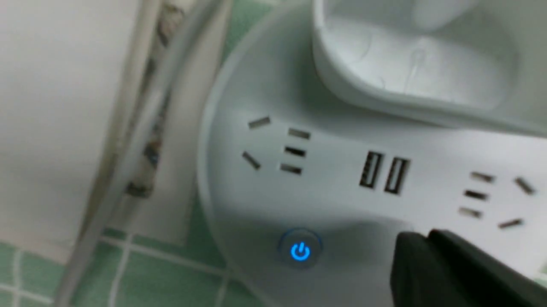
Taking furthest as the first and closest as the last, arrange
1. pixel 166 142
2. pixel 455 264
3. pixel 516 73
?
pixel 166 142 > pixel 516 73 > pixel 455 264

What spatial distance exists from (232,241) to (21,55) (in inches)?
3.79

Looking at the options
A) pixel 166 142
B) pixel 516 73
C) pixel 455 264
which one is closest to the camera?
pixel 455 264

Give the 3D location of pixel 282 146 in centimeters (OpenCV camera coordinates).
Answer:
(0.0, -0.5, 13.5)

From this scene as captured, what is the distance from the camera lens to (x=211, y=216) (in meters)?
0.145

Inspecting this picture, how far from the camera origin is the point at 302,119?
0.434ft

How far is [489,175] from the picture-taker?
0.131 m

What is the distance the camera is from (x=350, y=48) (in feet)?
0.437

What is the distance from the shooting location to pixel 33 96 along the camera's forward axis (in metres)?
0.133

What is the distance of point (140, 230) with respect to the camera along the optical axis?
6.75 inches

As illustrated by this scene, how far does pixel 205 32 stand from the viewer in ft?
0.489

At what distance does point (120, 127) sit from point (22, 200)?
0.144 feet

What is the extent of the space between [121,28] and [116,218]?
0.275ft

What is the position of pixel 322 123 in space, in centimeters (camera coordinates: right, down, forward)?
(1.4, -1.3, 13.2)

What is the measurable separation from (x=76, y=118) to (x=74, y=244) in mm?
46

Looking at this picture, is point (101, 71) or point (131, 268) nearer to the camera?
point (101, 71)

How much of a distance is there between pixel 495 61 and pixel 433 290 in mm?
85

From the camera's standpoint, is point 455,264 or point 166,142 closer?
point 455,264

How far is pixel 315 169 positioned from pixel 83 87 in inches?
3.29

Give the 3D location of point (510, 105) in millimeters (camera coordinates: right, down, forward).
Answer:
(76, -18, 129)

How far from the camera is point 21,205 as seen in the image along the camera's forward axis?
13.9 centimetres

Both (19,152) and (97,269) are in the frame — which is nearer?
(19,152)

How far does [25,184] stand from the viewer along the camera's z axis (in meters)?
0.138
